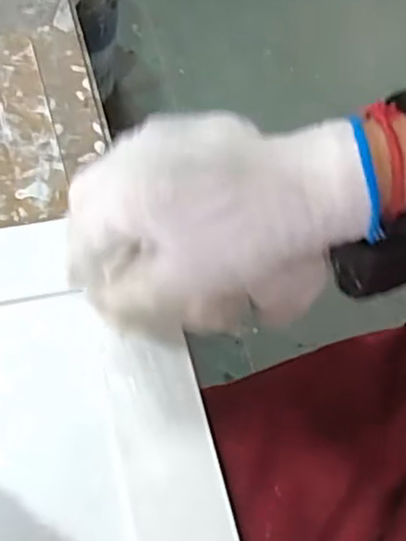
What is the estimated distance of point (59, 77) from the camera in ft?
1.279

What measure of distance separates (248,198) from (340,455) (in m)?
0.191

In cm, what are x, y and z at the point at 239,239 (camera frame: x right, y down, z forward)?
(1.3, -1.2, 25.7)

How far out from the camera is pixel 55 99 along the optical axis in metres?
0.382

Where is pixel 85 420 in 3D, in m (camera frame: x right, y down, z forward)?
(-0.052, 0.065, 0.295)

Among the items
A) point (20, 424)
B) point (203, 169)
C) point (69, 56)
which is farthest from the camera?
point (69, 56)

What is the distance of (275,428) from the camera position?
15.63 inches

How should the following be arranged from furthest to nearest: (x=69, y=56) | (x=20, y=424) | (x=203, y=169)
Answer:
(x=69, y=56), (x=20, y=424), (x=203, y=169)

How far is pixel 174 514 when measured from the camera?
11.15 inches

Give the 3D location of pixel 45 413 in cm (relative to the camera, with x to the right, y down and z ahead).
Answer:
(-6.9, 6.2, 29.4)

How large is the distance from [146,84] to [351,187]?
1.195 meters

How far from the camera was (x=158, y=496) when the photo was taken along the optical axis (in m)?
0.285

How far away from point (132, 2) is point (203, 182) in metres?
1.350

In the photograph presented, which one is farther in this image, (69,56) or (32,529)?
(69,56)

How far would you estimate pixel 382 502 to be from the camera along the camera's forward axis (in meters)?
0.353

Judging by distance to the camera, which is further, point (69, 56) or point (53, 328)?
point (69, 56)

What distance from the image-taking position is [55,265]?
32.1 cm

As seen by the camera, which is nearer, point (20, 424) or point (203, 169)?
point (203, 169)

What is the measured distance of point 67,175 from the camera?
1.180 feet

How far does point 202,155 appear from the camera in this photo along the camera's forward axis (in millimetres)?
266

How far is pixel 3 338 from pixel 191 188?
118 mm

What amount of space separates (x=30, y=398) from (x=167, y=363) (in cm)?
6.3

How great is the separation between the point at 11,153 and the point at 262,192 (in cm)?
16.7
